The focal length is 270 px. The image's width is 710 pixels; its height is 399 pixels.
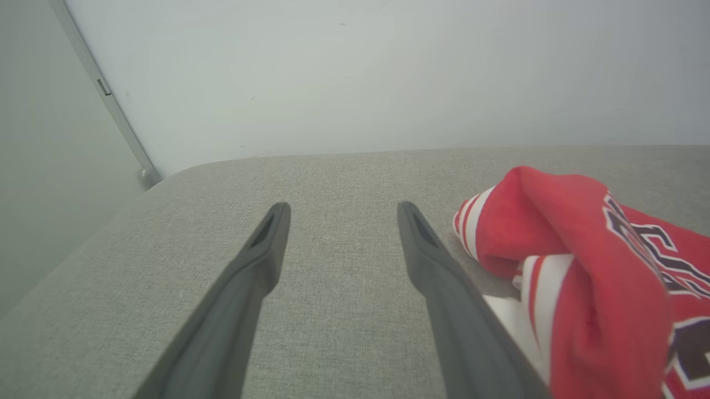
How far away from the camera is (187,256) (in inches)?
9.90

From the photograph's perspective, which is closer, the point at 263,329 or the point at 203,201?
the point at 263,329

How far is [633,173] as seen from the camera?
282mm

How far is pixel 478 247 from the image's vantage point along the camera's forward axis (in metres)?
0.177

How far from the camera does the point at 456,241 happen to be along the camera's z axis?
225 millimetres

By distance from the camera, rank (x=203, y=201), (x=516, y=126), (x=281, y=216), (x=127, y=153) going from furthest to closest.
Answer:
1. (x=127, y=153)
2. (x=516, y=126)
3. (x=203, y=201)
4. (x=281, y=216)

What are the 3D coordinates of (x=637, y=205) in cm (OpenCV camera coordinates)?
(26.4, 1.4, 23.8)

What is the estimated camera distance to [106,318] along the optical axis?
8.07 inches

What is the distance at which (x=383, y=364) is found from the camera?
0.513ft

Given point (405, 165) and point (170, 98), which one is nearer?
point (405, 165)

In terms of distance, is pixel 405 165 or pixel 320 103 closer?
pixel 405 165

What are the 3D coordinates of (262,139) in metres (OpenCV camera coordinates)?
(-0.210, -0.119, 0.637)

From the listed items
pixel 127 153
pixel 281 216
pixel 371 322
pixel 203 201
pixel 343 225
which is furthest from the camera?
pixel 127 153

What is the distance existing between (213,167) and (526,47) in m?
0.571

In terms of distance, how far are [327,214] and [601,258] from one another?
0.712ft

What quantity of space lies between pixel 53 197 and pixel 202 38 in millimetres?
420

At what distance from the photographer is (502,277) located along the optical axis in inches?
7.36

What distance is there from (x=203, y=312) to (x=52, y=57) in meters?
0.739

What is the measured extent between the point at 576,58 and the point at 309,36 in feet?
1.583

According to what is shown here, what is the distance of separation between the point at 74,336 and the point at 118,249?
101mm

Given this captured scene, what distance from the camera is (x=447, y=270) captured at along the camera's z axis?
0.238ft

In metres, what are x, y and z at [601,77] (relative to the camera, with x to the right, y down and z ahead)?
(0.457, -0.208, 0.476)

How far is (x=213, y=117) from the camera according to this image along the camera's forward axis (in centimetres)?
61.9
